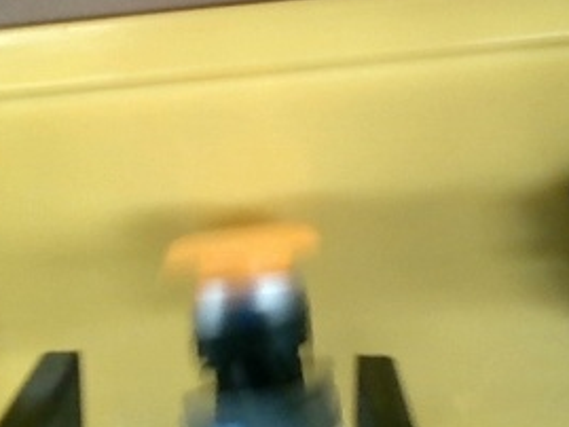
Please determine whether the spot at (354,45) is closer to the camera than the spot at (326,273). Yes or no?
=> Yes
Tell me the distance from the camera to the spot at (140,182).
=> 8.8 inches
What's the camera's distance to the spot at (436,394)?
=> 10.1 inches
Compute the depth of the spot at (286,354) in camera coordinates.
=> 8.5 inches
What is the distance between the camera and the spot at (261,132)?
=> 8.6 inches
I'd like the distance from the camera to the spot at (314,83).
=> 8.4 inches
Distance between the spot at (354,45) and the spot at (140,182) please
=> 2.9 inches
